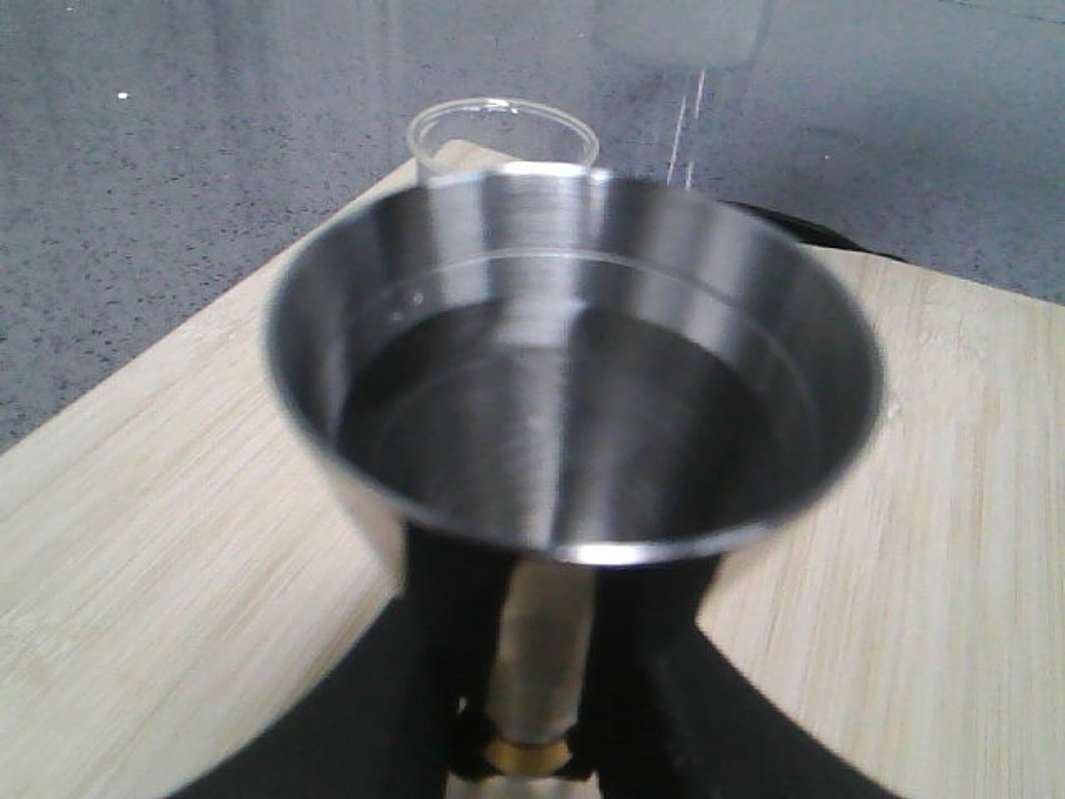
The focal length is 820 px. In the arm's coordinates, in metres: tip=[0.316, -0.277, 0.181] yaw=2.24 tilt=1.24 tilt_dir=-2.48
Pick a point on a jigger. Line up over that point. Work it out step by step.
Jigger: at (568, 382)
Spot straight below the gripper: (530, 599)
Error right in the image ~ 0.003 m
Error up in the image ~ 0.015 m
Image right, in the arm's axes = (cos(yaw), sin(yaw)) = (cos(2.24), sin(2.24)) = (-0.620, 0.784)
Image up, in the arm's axes = (-sin(yaw), cos(yaw)) = (-0.784, -0.620)
Move = error right * image right + error up * image up = 0.003 * (-0.620, 0.784) + 0.015 * (-0.784, -0.620) = (-0.014, -0.007) m
Goal = tip + move = (0.316, -0.277) + (-0.014, -0.007) = (0.302, -0.284) m
Distance to move = sqrt((-0.014)**2 + (-0.007)**2) = 0.016 m
Lined up before the move (within 0.02 m)? 0.016 < 0.02, so yes
